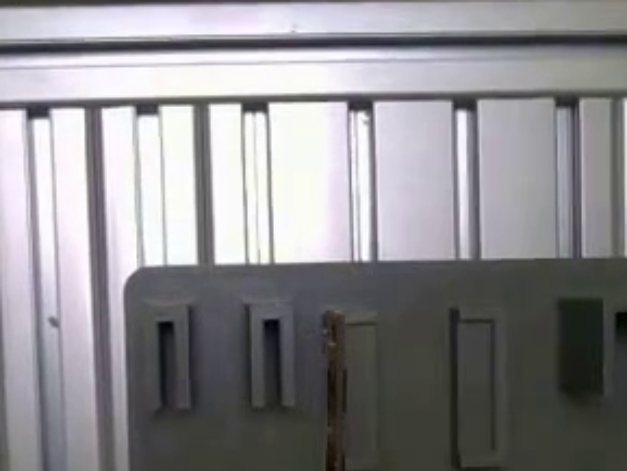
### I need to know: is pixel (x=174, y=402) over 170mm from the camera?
yes

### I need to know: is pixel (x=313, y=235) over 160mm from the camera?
yes

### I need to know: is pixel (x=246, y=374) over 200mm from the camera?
yes

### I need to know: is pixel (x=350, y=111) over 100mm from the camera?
yes

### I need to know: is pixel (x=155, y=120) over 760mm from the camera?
no

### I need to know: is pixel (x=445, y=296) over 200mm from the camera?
yes

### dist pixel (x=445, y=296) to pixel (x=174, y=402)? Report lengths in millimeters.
106mm

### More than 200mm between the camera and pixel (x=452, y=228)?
yes

